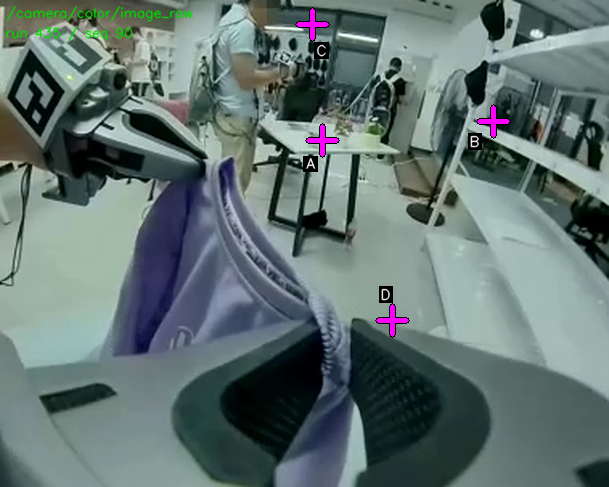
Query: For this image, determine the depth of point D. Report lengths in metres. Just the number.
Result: 1.24
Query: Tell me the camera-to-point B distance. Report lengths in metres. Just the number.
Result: 3.28
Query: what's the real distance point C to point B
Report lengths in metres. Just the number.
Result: 3.91
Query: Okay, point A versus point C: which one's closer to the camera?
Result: point A
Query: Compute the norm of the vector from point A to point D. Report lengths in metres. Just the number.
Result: 1.02
